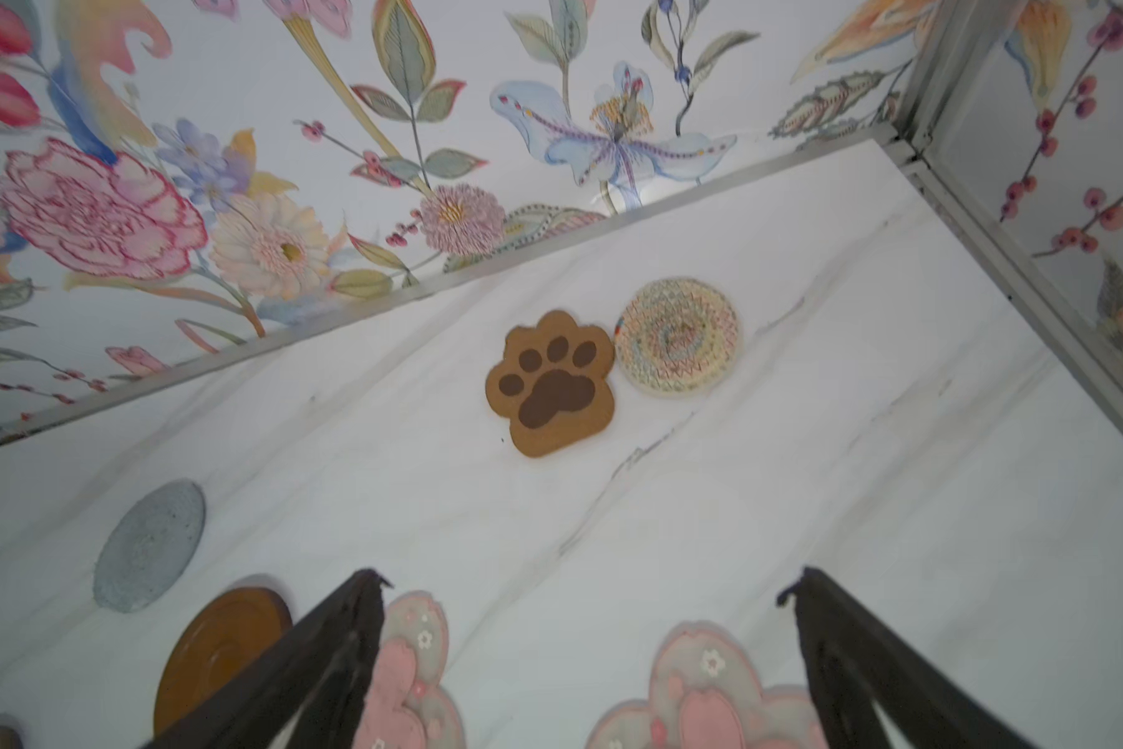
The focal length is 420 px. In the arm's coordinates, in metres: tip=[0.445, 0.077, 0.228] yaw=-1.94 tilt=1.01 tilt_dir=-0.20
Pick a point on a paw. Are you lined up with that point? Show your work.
Paw: pixel (551, 383)
Going straight down, the gripper lands at: (663, 606)
Offset right in the picture ~ -0.078 m
Offset up in the picture ~ 0.157 m
Picture right, in the arm's axes = (cos(yaw), sin(yaw)) = (cos(-1.94), sin(-1.94)) = (-0.361, -0.933)
Picture up, in the arm's axes = (-sin(yaw), cos(yaw)) = (0.933, -0.361)
Move = offset right * picture right + offset up * picture up = -0.078 * (-0.361, -0.933) + 0.157 * (0.933, -0.361) = (0.175, 0.016) m
New position = tip + move = (0.445, 0.077) + (0.175, 0.016) = (0.620, 0.093) m
Length of the move = sqrt(0.175**2 + 0.016**2) = 0.176 m
Lined up (within 0.02 m)? 0.176 >= 0.02, so no
